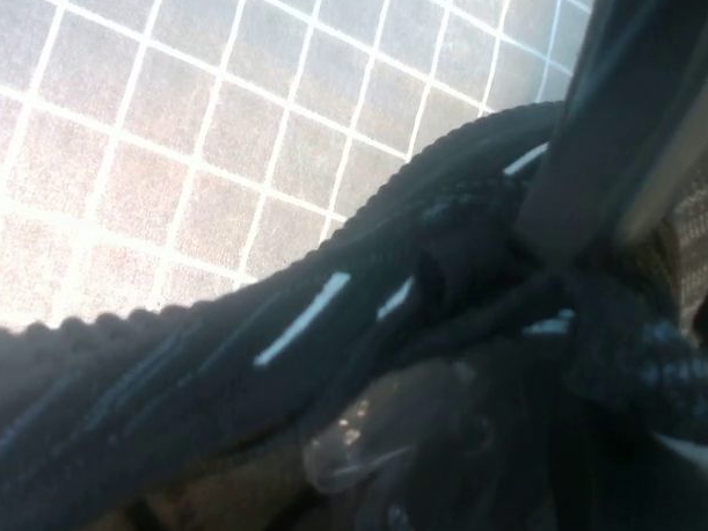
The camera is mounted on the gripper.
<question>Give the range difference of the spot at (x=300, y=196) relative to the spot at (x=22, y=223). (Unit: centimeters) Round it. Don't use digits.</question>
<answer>Six centimetres.</answer>
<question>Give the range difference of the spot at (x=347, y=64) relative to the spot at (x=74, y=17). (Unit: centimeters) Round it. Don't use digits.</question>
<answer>Seven centimetres.</answer>
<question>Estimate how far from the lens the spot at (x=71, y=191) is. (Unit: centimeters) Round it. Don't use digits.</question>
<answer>Thirty-three centimetres.</answer>
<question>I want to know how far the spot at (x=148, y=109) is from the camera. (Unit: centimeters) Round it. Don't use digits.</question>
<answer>Thirty-four centimetres.</answer>
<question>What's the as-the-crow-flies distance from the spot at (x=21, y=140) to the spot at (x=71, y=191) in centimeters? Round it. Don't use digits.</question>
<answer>Three centimetres.</answer>
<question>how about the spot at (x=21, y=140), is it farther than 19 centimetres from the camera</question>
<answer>Yep.</answer>
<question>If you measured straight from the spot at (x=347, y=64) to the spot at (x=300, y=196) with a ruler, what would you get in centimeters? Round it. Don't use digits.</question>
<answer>Eight centimetres.</answer>
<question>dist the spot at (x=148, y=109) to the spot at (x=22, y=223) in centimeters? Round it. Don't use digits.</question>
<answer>Eight centimetres.</answer>
